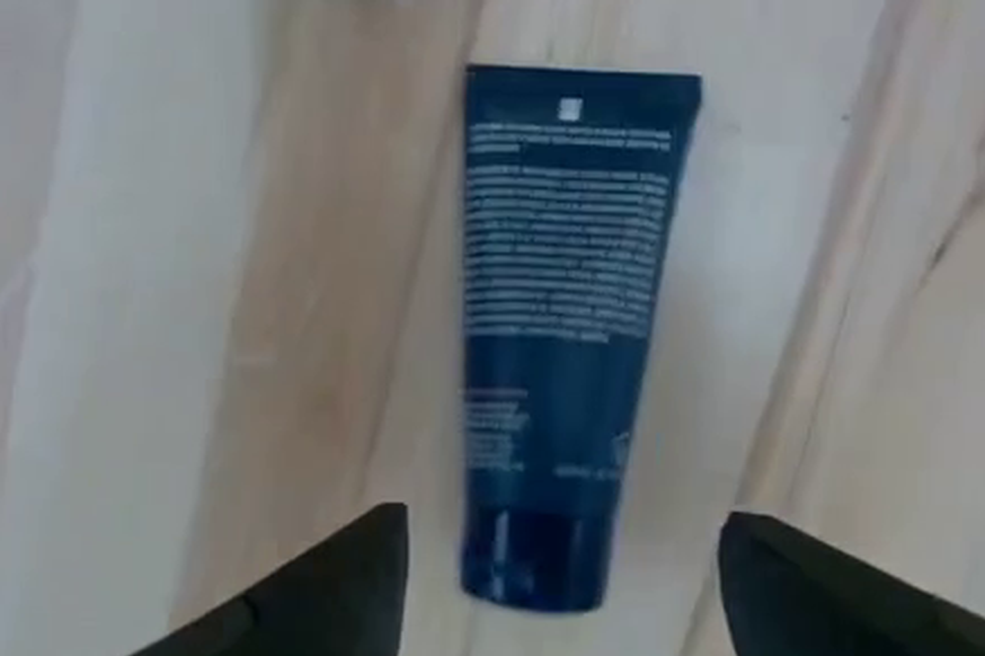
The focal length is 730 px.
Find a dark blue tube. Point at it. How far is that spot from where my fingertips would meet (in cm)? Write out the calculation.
Where the fingertips would meet: at (565, 534), depth ≈ 10.9 cm
Dark blue tube: at (548, 334), depth ≈ 13.1 cm
Ahead = object depth − fingertip depth = 13.1 − 10.9 = 2.2 cm
Right of the fingertips ≈ -0.1 cm
Down from the fingertips ≈ -3.2 cm
Total distance = √(ahead² + right² + down²) = √(2.2² + (-0.1)² + (-3.2)²) = 3.9 cm
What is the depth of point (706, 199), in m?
0.15
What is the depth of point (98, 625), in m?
0.16
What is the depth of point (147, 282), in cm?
15.3
